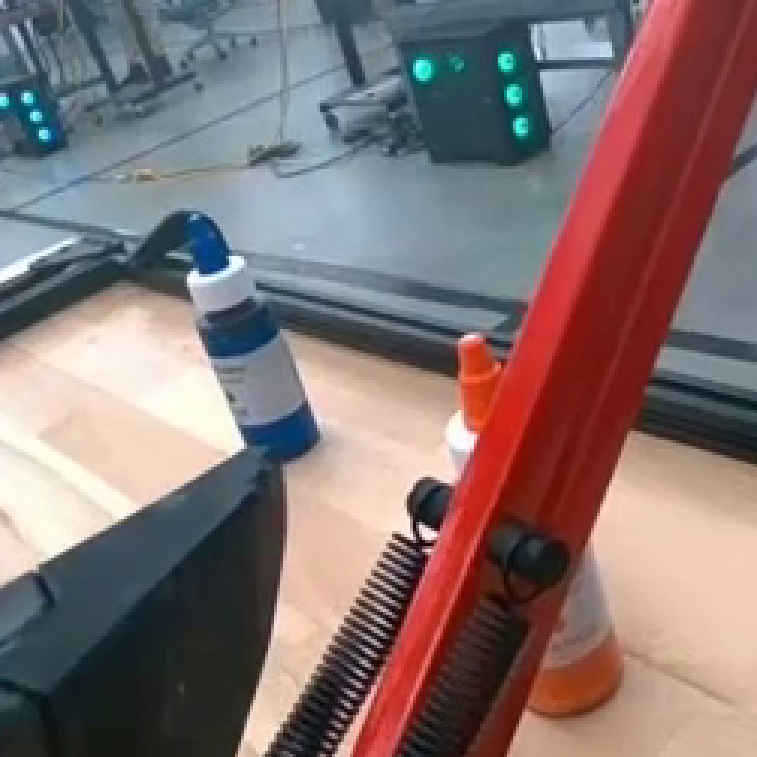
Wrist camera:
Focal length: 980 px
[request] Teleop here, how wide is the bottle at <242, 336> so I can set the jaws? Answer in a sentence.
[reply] The physical width of the bottle at <242, 336> comes out to 3.3 centimeters.
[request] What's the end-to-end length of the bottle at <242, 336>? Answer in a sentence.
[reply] The overall length of the bottle at <242, 336> works out to 11.9 centimeters.
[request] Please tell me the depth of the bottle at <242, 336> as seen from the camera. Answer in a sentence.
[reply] The distance from the camera to the bottle at <242, 336> is 43.1 centimeters.
